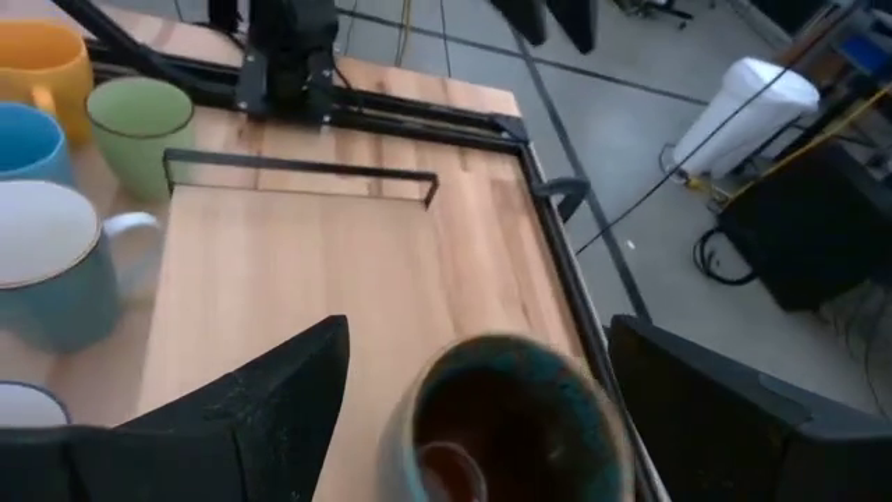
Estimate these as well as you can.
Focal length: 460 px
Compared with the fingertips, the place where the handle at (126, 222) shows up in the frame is higher.
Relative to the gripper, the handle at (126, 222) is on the left.
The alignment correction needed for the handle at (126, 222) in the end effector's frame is 25.9 cm to the left and 4.4 cm down.
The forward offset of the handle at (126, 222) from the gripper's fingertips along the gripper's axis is 24.1 cm.
